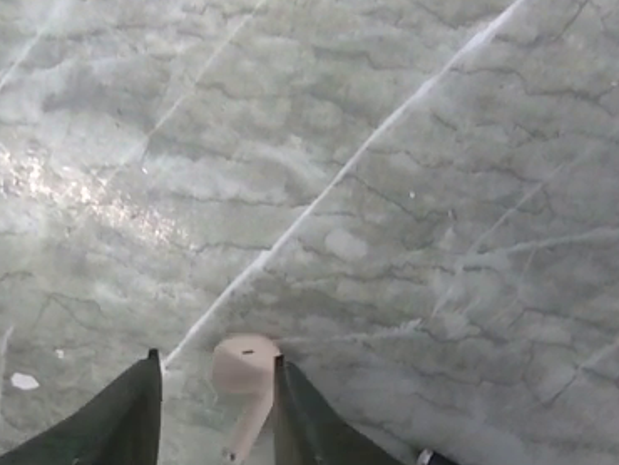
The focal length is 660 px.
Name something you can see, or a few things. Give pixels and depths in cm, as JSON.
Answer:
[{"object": "beige earbud", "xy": [245, 370], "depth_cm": 16.7}]

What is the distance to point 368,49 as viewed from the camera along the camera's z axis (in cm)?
15.0

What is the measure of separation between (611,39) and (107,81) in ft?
0.36

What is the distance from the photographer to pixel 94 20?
0.502 ft

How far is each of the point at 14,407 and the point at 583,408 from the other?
0.15 metres

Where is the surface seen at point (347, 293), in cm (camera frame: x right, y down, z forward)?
(0.9, 1.5, 16.3)

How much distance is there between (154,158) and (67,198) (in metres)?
0.03

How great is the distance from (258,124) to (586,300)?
0.09m

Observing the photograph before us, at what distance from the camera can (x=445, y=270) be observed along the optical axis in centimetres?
16.0

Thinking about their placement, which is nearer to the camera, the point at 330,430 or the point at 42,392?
the point at 330,430

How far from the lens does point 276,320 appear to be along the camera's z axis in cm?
16.6

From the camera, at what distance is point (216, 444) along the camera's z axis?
0.575 ft

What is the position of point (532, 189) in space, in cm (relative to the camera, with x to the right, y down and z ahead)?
(5.0, -0.9, 15.5)

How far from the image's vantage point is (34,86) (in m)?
0.16

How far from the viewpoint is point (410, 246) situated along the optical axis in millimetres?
159

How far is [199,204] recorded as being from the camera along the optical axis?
0.16 meters

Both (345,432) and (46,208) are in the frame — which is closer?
(345,432)

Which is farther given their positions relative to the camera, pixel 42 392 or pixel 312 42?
pixel 42 392
